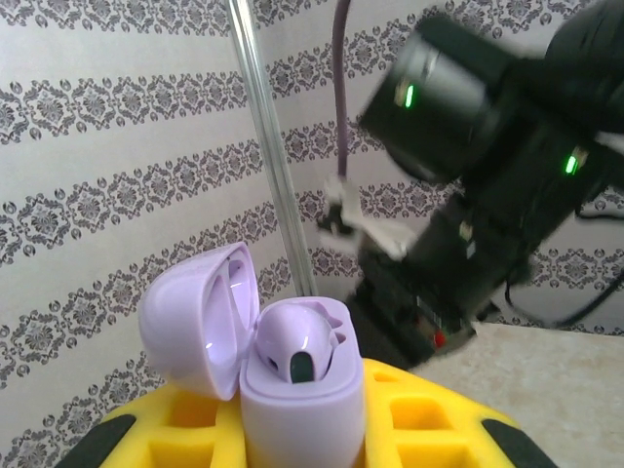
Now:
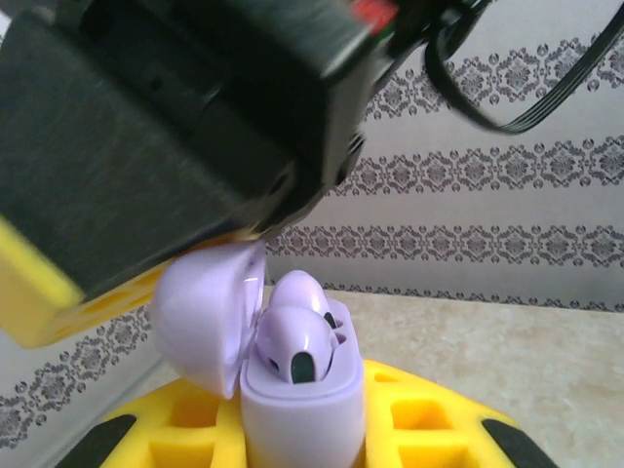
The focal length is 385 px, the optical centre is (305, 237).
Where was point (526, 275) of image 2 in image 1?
[589, 301]
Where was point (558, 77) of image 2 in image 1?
hidden
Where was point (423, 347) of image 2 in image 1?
[476, 372]
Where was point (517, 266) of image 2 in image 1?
[579, 292]
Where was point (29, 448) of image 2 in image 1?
hidden
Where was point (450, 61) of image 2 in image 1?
hidden
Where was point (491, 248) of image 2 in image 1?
[550, 271]
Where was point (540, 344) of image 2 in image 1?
[607, 375]
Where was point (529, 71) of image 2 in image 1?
hidden
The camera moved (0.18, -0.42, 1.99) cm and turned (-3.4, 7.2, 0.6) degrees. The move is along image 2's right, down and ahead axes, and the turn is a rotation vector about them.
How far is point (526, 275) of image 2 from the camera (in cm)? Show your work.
In image 1: (589, 301)
Lens distortion: small
With the camera's turn undone = (589, 301) rotated by (3.4, -7.2, -0.6) degrees = (519, 271)
Shift in x = 519 - 526 = -7 px, too small to triangulate
Depth by eye ≈ 64.3 cm
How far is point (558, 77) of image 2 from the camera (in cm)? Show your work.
In image 1: hidden, so can't triangulate
Depth by eye ≈ 51.5 cm
